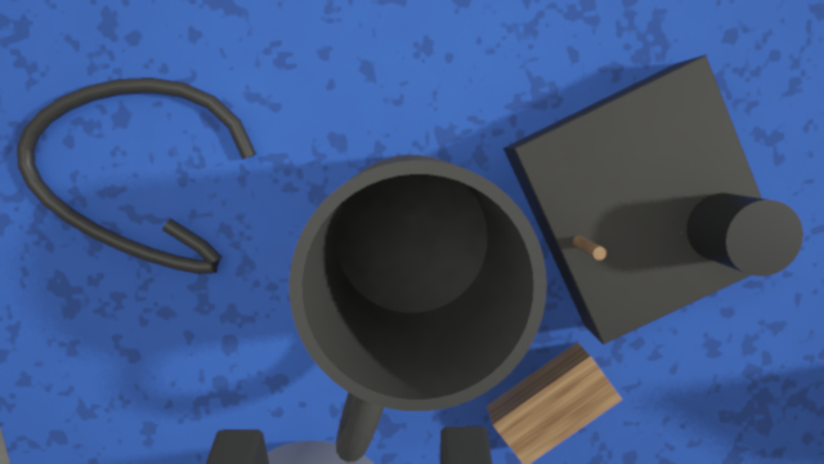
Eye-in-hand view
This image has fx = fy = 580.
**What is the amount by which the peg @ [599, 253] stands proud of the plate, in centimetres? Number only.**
2.5

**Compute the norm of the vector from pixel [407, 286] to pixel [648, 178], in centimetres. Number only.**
10.8

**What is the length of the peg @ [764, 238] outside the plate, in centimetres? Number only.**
2.8

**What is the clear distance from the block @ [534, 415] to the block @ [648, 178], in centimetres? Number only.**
0.8

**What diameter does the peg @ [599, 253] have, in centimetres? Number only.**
0.5

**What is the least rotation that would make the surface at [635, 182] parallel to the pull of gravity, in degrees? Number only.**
90

